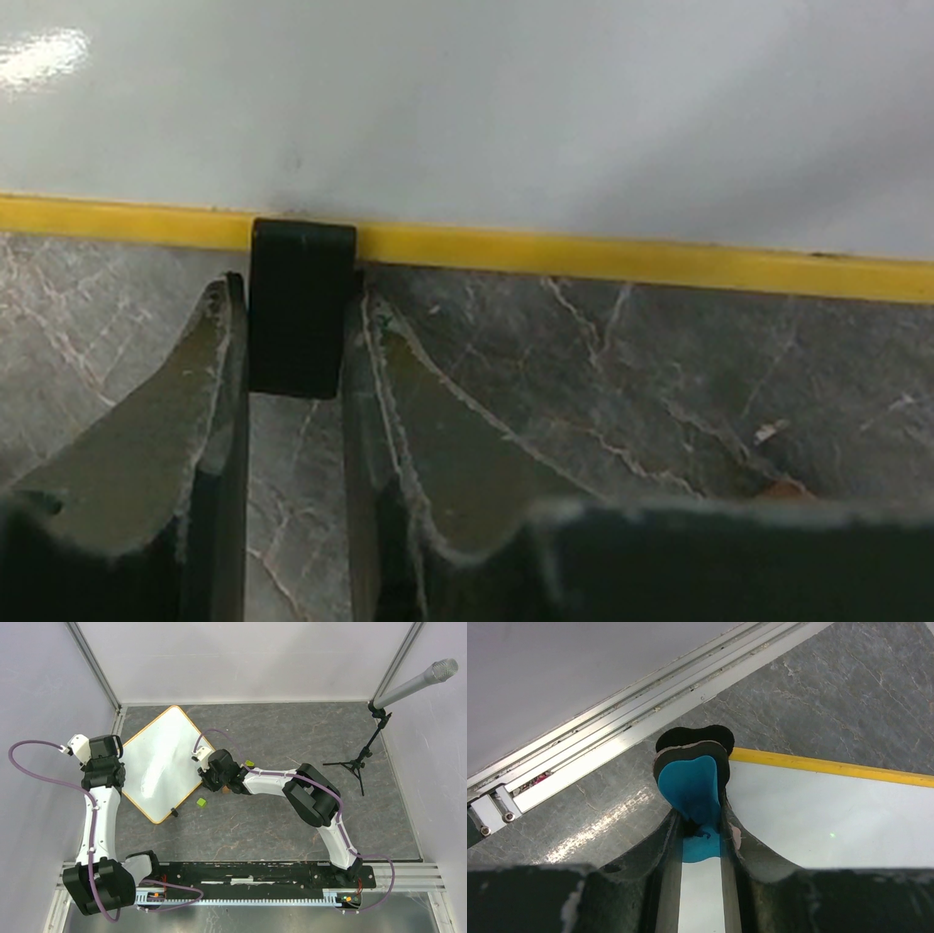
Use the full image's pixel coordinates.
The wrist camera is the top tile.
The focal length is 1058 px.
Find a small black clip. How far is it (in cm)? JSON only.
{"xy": [300, 276], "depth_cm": 14.1}
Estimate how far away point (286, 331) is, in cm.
14.3
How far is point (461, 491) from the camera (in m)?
0.077
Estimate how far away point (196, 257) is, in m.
0.166
